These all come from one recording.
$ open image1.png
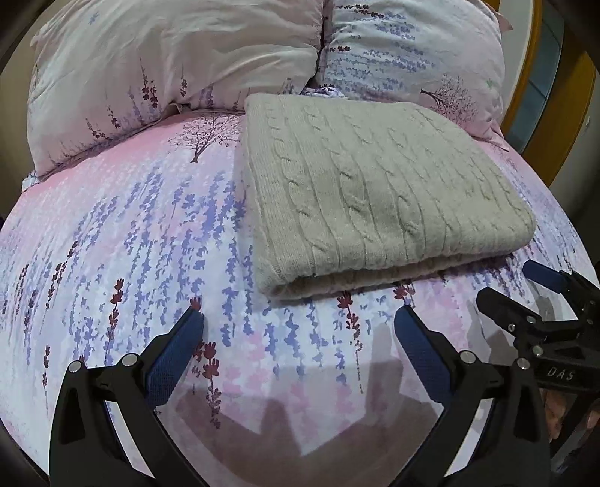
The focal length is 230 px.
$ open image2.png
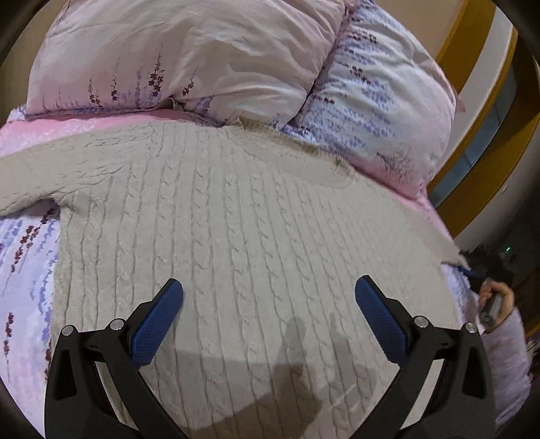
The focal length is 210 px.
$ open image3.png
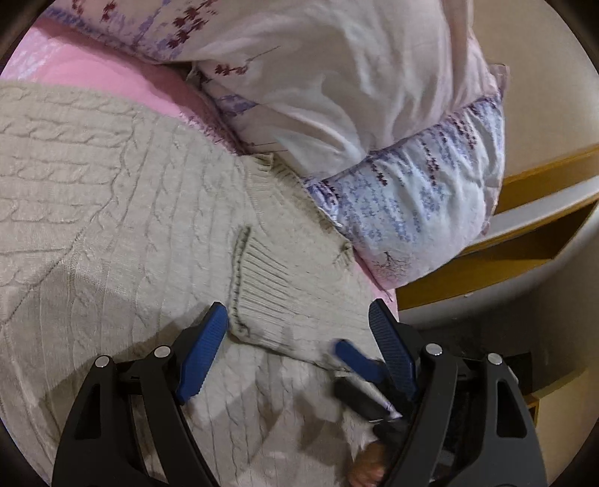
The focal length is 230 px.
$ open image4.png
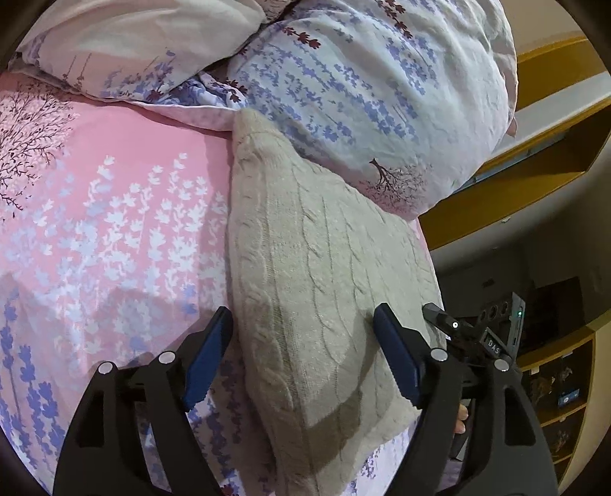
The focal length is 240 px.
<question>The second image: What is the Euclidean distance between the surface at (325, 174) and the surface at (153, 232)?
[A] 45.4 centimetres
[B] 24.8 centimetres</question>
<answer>[B]</answer>
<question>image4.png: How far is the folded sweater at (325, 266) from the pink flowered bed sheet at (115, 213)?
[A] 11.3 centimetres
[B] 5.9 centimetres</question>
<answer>[A]</answer>
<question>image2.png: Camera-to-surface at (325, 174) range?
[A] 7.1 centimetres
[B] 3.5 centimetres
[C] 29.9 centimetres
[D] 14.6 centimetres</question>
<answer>[C]</answer>
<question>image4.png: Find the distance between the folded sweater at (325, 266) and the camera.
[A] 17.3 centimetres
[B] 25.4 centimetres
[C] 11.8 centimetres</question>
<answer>[C]</answer>
